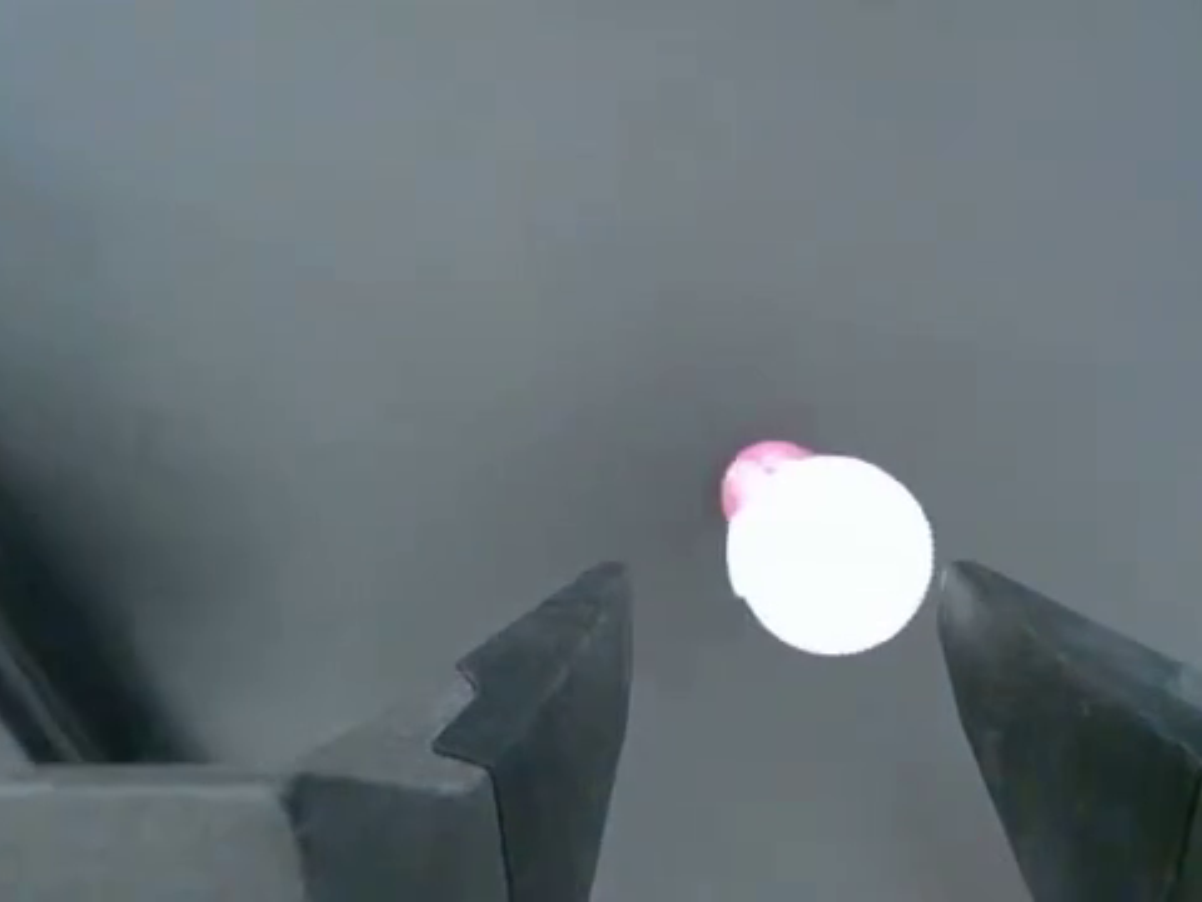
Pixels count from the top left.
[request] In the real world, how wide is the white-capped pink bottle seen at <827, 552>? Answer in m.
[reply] About 0.025 m across.
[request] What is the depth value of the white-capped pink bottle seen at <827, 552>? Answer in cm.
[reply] I'd estimate 9.5 cm.
